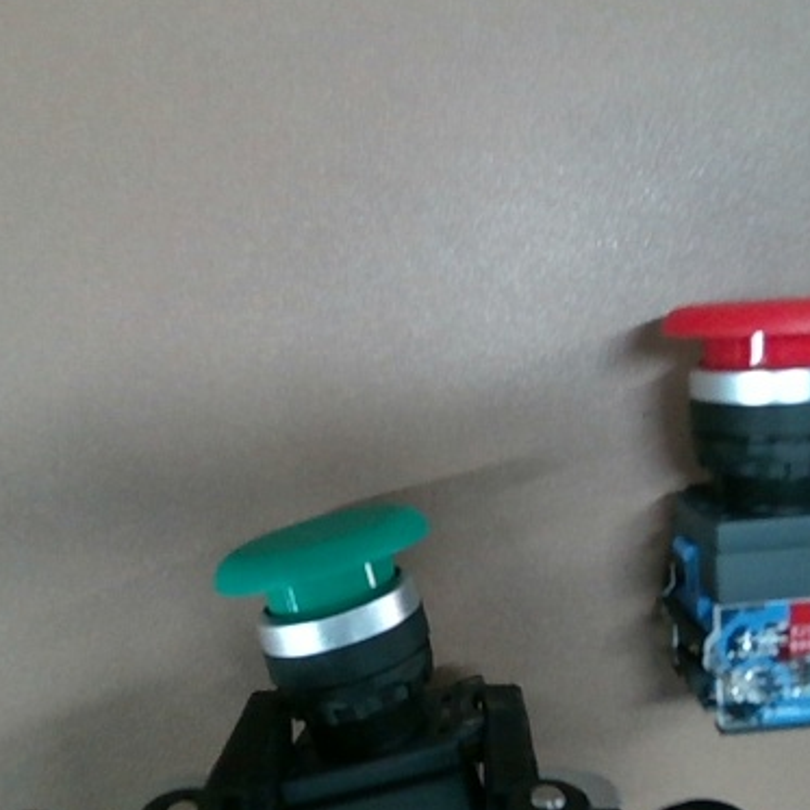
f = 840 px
In this photo, the way the green button @ 320,565 must go, left or right, to reach the red-capped button @ 750,335 is right.
The answer for where the green button @ 320,565 is vertically in the image relative to the red-capped button @ 750,335 is down.
